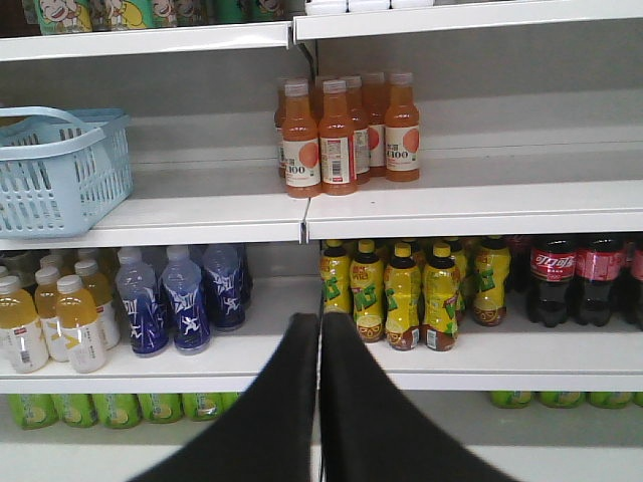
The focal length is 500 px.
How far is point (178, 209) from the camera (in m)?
0.881
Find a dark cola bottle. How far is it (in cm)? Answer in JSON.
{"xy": [553, 250], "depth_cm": 92.0}
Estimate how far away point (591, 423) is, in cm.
106.6
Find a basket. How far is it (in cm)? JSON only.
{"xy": [65, 175], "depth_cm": 74.3}
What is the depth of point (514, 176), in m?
0.925
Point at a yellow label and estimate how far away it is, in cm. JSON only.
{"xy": [334, 268], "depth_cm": 95.3}
